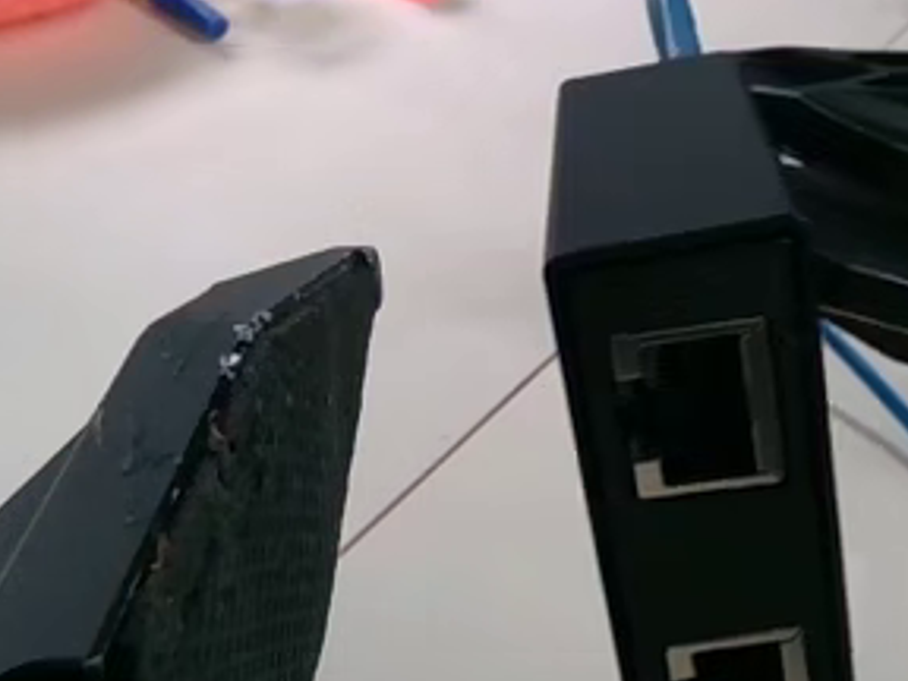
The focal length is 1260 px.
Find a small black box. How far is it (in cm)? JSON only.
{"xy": [692, 487], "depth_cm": 9.8}
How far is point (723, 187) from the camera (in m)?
0.10
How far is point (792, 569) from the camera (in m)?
0.10
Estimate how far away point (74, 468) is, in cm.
6.7
